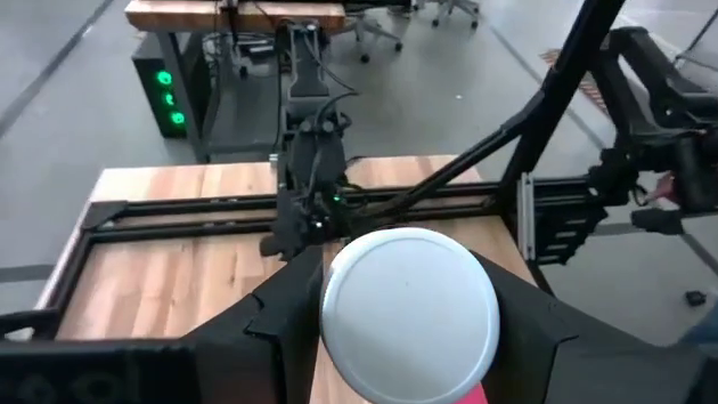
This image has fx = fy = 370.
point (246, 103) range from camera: 7.4 ft
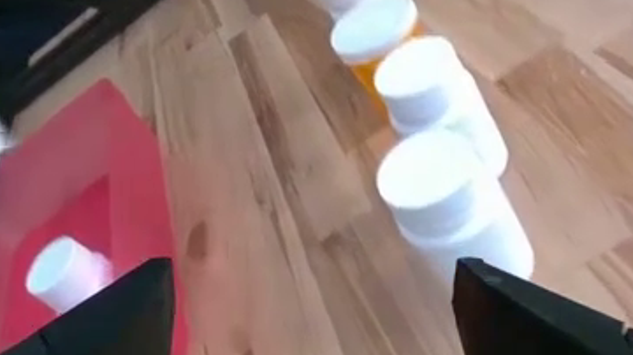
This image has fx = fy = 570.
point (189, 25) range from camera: 2.0 ft
